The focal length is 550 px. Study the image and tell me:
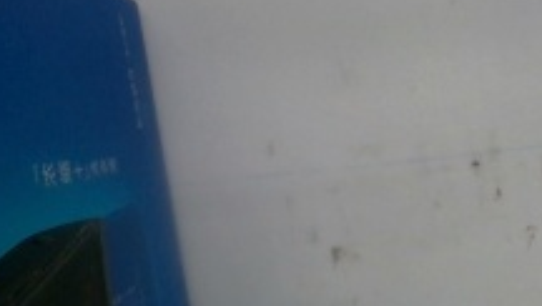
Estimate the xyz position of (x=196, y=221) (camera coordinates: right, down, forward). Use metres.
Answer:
(-0.036, 0.034, 0.265)

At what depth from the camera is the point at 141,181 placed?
22.9 centimetres

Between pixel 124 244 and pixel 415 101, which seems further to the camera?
pixel 415 101

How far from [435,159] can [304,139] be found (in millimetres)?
61

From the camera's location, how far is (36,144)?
15.7cm

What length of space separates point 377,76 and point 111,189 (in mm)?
127

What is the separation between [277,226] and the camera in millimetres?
260

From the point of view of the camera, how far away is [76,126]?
18.2 centimetres

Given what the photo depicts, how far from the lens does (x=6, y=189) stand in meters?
0.14

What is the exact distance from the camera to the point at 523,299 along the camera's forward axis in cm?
24.7

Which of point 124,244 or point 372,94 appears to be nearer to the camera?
point 124,244

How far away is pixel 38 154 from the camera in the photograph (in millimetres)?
157

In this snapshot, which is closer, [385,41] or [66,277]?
[66,277]

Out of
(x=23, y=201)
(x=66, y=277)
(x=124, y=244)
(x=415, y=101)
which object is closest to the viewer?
(x=66, y=277)

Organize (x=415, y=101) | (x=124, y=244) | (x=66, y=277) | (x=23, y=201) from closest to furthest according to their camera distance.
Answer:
(x=66, y=277)
(x=23, y=201)
(x=124, y=244)
(x=415, y=101)

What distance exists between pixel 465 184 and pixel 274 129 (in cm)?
9.2

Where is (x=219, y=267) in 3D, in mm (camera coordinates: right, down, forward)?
(-25, 56, 265)

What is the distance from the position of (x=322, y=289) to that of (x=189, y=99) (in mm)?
111

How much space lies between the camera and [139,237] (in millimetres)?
218

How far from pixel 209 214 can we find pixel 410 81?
113mm

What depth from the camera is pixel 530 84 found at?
0.24m

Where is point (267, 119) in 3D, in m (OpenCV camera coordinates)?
(-0.002, -0.015, 0.257)

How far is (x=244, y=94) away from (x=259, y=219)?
0.195ft
